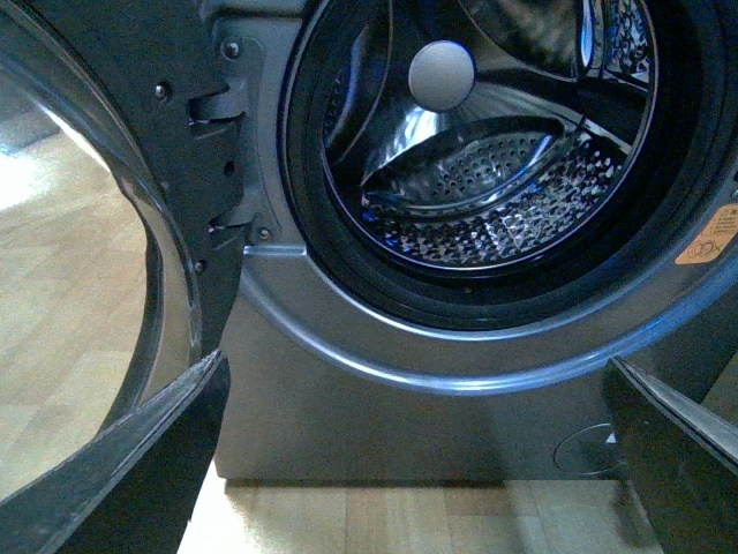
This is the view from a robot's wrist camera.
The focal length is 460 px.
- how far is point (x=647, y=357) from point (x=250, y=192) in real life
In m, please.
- About 0.46 m
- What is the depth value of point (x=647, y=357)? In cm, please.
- About 51 cm
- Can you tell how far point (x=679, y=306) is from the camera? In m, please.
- About 0.47 m
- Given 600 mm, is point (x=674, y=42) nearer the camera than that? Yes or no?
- Yes
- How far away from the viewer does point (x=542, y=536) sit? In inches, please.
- About 24 in
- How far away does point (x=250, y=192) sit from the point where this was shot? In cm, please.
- About 39 cm
